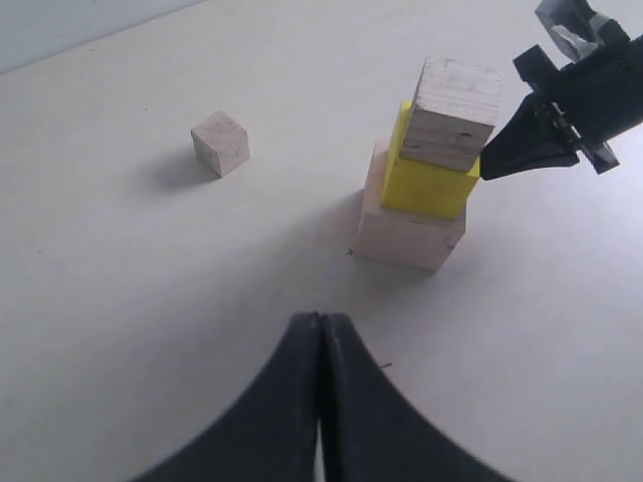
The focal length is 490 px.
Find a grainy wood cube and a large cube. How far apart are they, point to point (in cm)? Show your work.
Grainy wood cube: at (219, 140), depth ≈ 46.8 cm
Large cube: at (392, 236), depth ≈ 41.7 cm
Gap in the image plane ≈ 18.0 cm
Depth gap = 46.8 - 41.7 = 5.1 cm
Straight-line distance = √(gap in the image plane² + depth gap²) = √(18.0² + 5.1²) = 18.7 cm
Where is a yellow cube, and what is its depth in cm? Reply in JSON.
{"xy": [418, 186], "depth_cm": 36.5}
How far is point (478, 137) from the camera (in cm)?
31.3
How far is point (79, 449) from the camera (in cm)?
37.0
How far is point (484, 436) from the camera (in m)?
0.392
